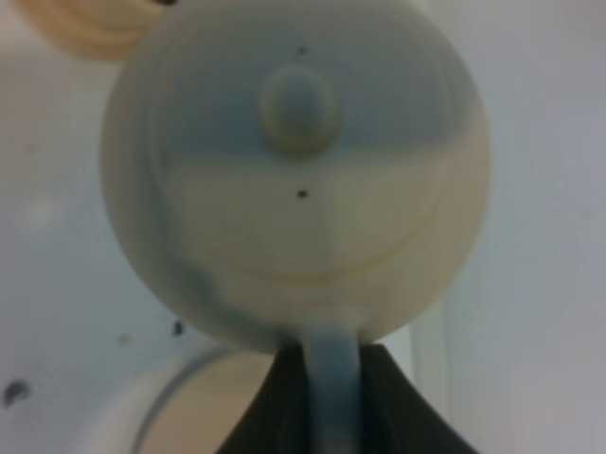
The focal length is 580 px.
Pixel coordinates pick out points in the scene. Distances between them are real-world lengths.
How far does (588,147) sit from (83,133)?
0.888 feet

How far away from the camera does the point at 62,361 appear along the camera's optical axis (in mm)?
223

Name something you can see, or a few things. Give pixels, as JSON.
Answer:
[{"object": "teapot", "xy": [298, 181]}]

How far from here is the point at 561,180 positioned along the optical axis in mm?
343

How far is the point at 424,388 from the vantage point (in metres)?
0.446

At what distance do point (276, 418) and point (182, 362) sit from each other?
0.188 meters

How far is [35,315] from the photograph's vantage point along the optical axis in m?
0.213

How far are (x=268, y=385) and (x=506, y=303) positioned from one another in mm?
329

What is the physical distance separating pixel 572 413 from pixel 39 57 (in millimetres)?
387

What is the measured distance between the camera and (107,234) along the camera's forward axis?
23.2 cm

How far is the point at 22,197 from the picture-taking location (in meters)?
0.205

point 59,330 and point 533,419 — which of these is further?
point 533,419

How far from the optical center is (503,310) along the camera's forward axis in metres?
0.399

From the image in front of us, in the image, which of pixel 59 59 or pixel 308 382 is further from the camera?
pixel 59 59

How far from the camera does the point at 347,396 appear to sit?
0.339 ft

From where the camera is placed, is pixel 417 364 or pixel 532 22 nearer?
pixel 532 22

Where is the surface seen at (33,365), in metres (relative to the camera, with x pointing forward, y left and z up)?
(0.214, 0.100, -0.050)

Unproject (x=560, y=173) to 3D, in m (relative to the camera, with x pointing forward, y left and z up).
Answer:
(0.342, -0.149, 0.032)
